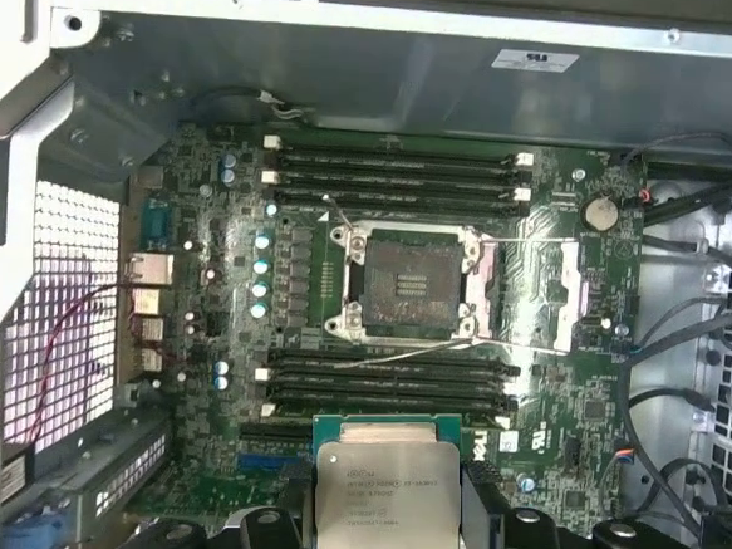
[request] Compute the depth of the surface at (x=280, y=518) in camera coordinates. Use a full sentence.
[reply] From where the picture was taken, the surface at (x=280, y=518) is about 4.0 inches away.
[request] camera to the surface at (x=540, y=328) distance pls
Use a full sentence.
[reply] Measured from the camera, the surface at (x=540, y=328) is 12.3 inches away.
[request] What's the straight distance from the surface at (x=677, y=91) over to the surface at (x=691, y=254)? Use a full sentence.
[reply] Taking depth into account, the surface at (x=677, y=91) and the surface at (x=691, y=254) are 6.3 inches apart.
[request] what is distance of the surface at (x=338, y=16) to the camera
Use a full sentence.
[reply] The camera sees the surface at (x=338, y=16) at a depth of 6.2 inches.
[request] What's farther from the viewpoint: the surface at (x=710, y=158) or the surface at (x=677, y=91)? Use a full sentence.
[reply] When the surface at (x=710, y=158) and the surface at (x=677, y=91) are compared by camera distance, the farther is the surface at (x=710, y=158).
